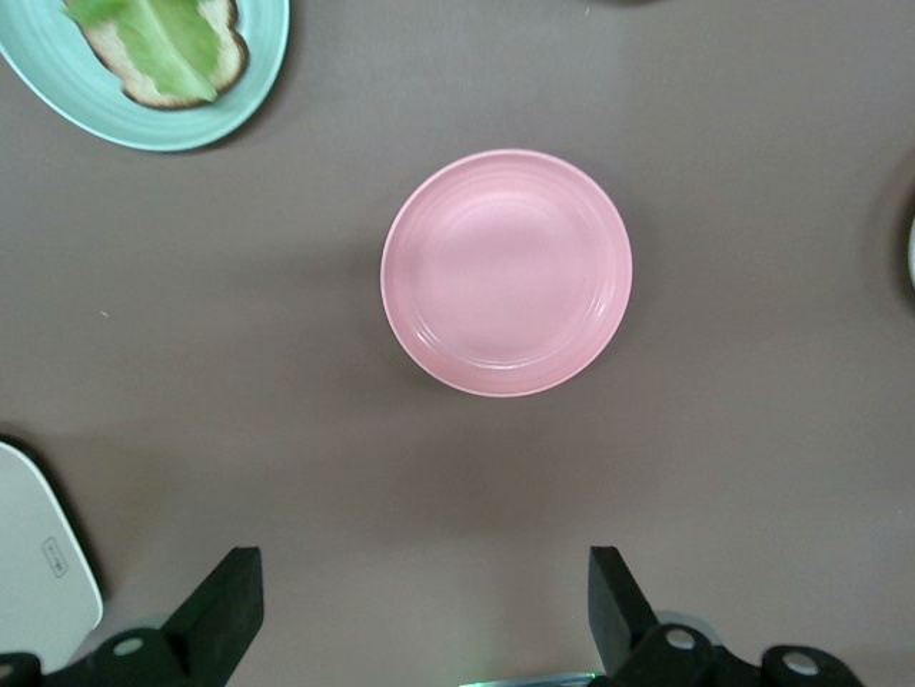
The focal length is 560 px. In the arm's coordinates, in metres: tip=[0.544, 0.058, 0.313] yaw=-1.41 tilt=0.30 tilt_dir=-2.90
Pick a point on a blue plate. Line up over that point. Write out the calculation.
Blue plate: pixel (43, 43)
Spot straight below the gripper: (438, 284)
Error right in the picture: about -0.262 m
Error up in the picture: about 0.177 m
Picture right, in the arm's axes = (cos(yaw), sin(yaw)) = (cos(-1.41), sin(-1.41)) = (0.160, -0.987)
Picture up, in the arm's axes = (-sin(yaw), cos(yaw)) = (0.987, 0.160)
Move = error right * picture right + error up * picture up = -0.262 * (0.160, -0.987) + 0.177 * (0.987, 0.160) = (0.133, 0.287) m
Target = tip + move = (0.544, 0.058) + (0.133, 0.287) = (0.677, 0.345) m
Distance to move = sqrt(0.133^2 + 0.287^2) = 0.316 m
Lined up to begin with (within 0.02 m)? 0.316 >= 0.02, so no
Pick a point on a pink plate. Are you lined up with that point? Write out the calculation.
Pink plate: pixel (506, 261)
Spot straight below the gripper: (438, 284)
Error right in the picture: about 0.056 m
Error up in the picture: about 0.018 m
Picture right, in the arm's axes = (cos(yaw), sin(yaw)) = (cos(-1.41), sin(-1.41)) = (0.160, -0.987)
Picture up, in the arm's axes = (-sin(yaw), cos(yaw)) = (0.987, 0.160)
Move = error right * picture right + error up * picture up = 0.056 * (0.160, -0.987) + 0.018 * (0.987, 0.160) = (0.027, -0.052) m
Target = tip + move = (0.544, 0.058) + (0.027, -0.052) = (0.571, 0.006) m
Distance to move = sqrt(0.027^2 + (-0.052)^2) = 0.059 m
Lined up (within 0.02 m)? 0.059 >= 0.02, so no
